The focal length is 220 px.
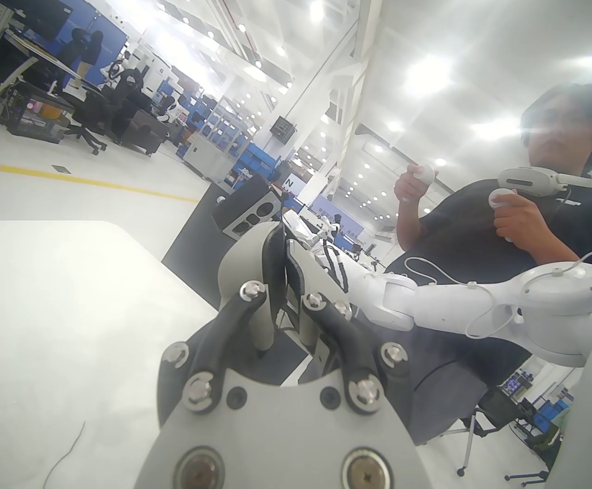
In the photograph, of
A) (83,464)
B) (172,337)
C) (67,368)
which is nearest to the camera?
(83,464)

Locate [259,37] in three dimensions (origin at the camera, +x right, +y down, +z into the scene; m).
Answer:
(-0.714, -5.101, 5.190)

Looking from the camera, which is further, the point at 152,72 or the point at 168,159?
the point at 168,159

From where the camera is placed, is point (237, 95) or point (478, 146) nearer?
point (478, 146)

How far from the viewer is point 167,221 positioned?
2.533 metres

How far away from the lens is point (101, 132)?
289.0cm

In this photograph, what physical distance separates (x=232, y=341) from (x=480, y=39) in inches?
188.76

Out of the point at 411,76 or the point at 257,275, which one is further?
the point at 411,76

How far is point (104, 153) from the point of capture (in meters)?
2.833

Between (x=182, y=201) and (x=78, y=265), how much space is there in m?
3.237

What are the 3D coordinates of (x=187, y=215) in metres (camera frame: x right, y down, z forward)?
(-1.395, -0.404, 3.036)

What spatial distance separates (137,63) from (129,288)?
440.8cm

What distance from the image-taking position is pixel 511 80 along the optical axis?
288.0cm

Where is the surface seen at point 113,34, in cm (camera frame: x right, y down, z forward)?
(-330.9, -396.8, 373.5)

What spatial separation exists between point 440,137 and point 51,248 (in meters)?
6.112

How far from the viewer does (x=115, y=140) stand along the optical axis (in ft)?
11.339

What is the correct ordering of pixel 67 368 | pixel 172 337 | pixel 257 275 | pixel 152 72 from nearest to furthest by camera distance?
pixel 257 275 < pixel 67 368 < pixel 172 337 < pixel 152 72

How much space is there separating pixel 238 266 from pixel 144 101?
465.8 centimetres

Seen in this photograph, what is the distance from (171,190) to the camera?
3.417m

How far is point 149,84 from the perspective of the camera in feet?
11.490

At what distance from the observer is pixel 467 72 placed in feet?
10.565

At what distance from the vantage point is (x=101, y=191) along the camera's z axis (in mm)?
2094

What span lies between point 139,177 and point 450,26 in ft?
16.259
